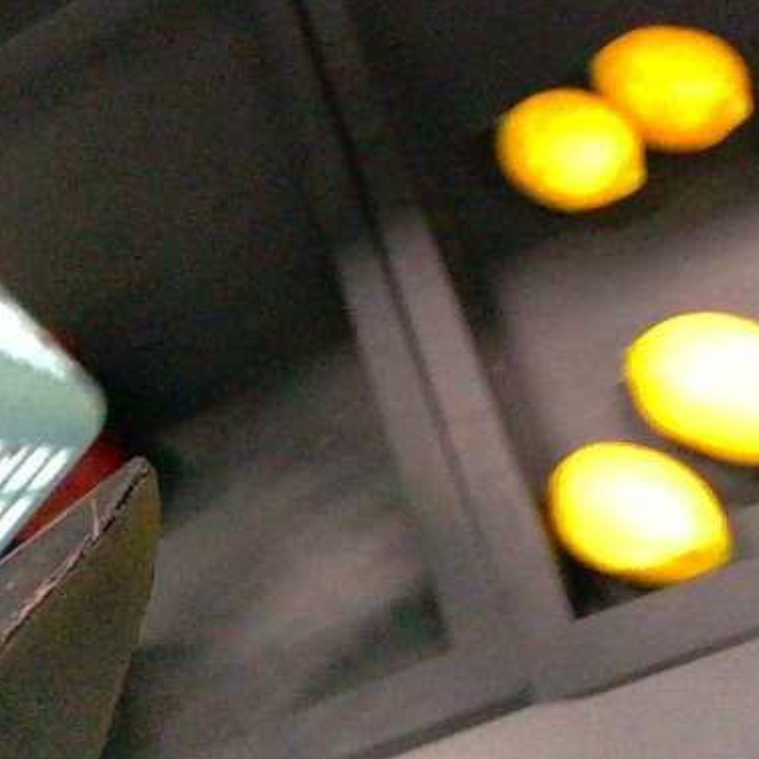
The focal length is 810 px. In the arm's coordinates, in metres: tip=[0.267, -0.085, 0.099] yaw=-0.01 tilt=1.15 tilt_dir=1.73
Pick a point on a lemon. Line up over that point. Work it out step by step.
Lemon: at (630, 511)
Going straight down, the gripper lands at: (675, 746)
Offset right in the picture ≈ -0.001 m
Offset up in the picture ≈ 0.078 m
Picture right, in the arm's axes = (cos(yaw), sin(yaw)) = (cos(-0.01), sin(-0.01)) = (1.000, -0.010)
Picture up, in the arm's axes = (-sin(yaw), cos(yaw)) = (0.010, 1.000)
Move = offset right · picture right + offset up · picture up = -0.001 · (1.000, -0.010) + 0.078 · (0.010, 1.000) = (0.000, 0.078) m
Goal = tip + move = (0.267, -0.085) + (0.000, 0.078) = (0.267, -0.007) m
Distance to move = √(0.000² + 0.078²) = 0.078 m
Already lined up (within 0.02 m)? 0.078 ≥ 0.02, so no
